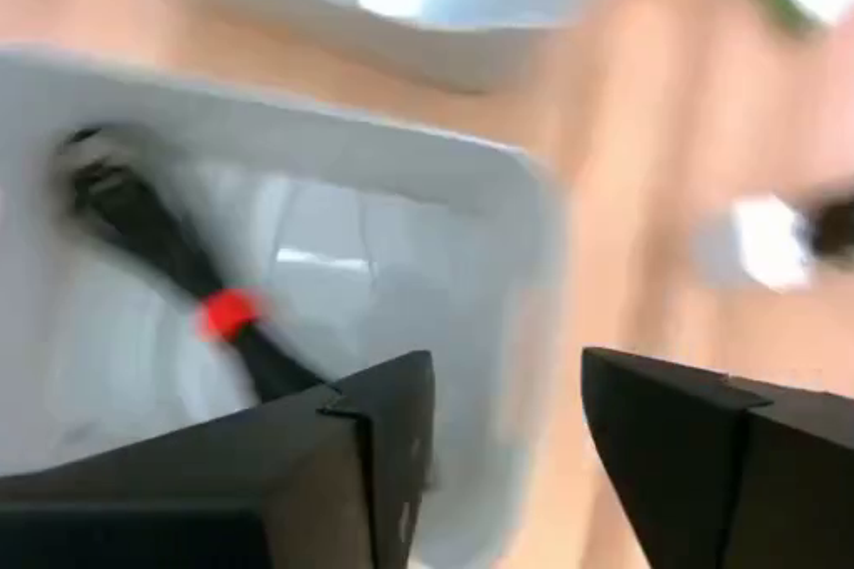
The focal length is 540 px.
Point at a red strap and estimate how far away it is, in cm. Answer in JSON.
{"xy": [227, 307], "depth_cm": 20.8}
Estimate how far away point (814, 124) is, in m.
0.268
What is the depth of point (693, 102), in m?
0.260
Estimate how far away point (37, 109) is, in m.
0.180
